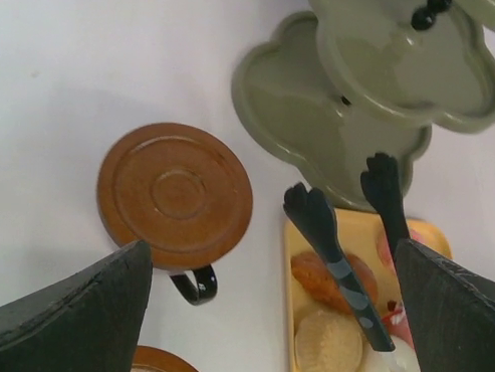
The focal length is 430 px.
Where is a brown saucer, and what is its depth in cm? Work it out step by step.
Location: (174, 182)
Opposite edges: (107, 156), (243, 234)
Size in the image = √((243 − 107)² + (234 − 156)²) = 157 px
Physical size ≈ 10.7 cm
Distance = focal length × physical size / size in the image = 430 × 10.7 / 157 = 29.3 cm
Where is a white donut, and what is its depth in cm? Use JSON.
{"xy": [384, 365], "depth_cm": 38.9}
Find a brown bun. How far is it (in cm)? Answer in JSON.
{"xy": [309, 272], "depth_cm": 41.6}
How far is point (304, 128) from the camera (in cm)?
50.0
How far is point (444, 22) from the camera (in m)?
0.47
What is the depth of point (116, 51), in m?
0.44
